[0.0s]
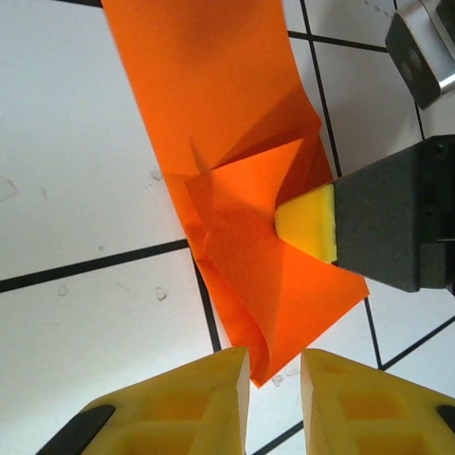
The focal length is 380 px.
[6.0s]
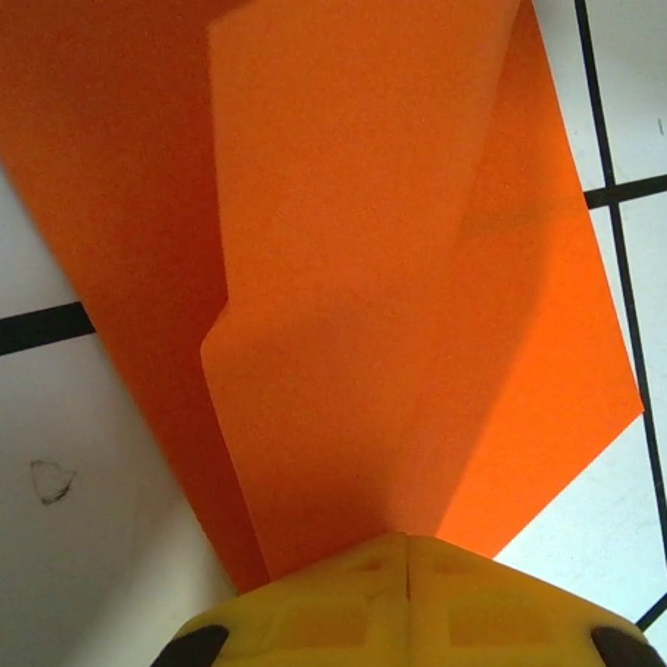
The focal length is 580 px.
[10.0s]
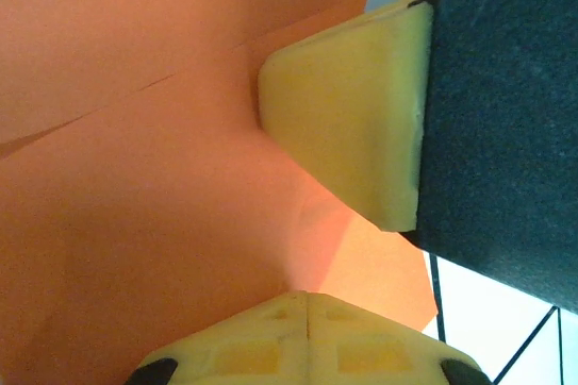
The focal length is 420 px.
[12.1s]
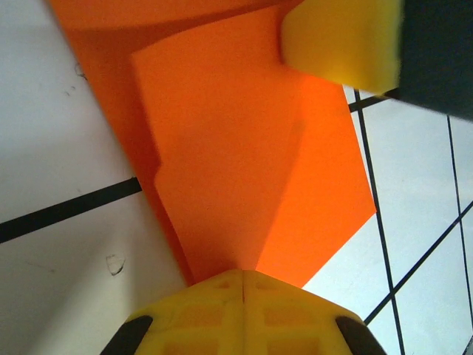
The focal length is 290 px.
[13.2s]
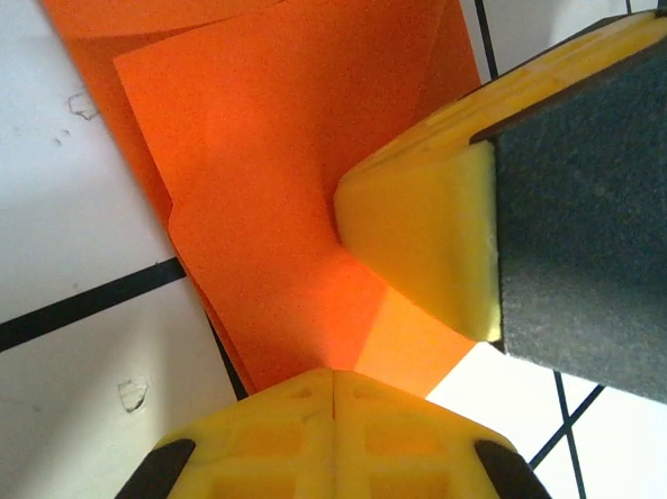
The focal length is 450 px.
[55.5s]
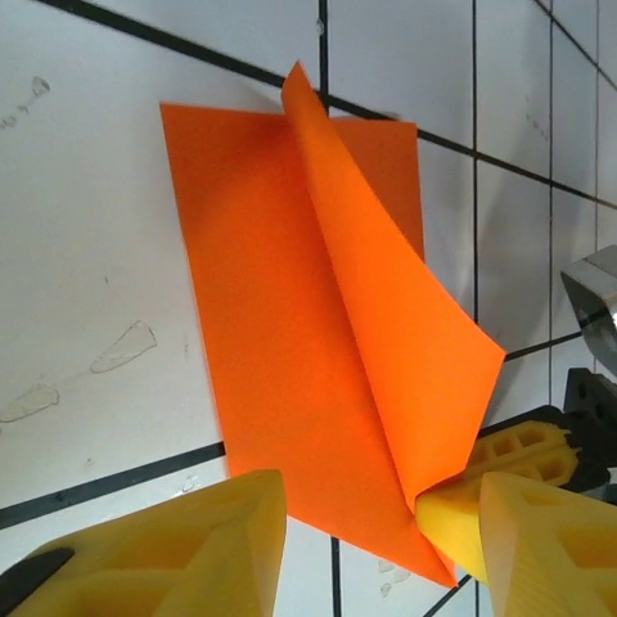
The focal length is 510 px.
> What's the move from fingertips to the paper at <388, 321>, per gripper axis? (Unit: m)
right: 0.003 m, up: 0.008 m, forward: 0.055 m
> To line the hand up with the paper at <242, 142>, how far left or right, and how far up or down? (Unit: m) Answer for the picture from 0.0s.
left: 0.015 m, up: 0.030 m
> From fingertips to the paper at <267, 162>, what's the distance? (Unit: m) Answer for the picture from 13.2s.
0.050 m
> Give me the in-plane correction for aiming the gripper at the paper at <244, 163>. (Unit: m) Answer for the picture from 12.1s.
right: 0.001 m, up: 0.034 m
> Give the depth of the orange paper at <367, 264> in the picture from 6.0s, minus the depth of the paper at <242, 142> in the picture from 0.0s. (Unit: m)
-0.092 m
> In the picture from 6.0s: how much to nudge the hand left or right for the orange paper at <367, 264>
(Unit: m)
left: 0.005 m
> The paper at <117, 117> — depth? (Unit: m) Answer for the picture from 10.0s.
0.069 m
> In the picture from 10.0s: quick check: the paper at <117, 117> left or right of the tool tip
left
